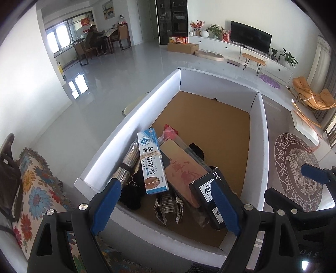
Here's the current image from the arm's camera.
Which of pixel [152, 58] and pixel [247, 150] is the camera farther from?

Pixel [152, 58]

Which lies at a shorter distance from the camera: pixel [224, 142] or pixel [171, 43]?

Pixel [224, 142]

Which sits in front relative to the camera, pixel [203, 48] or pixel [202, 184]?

Pixel [202, 184]

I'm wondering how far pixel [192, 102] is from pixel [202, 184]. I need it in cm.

Approximately 31.6 cm

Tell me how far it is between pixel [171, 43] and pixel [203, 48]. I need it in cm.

Approximately 71.2 cm

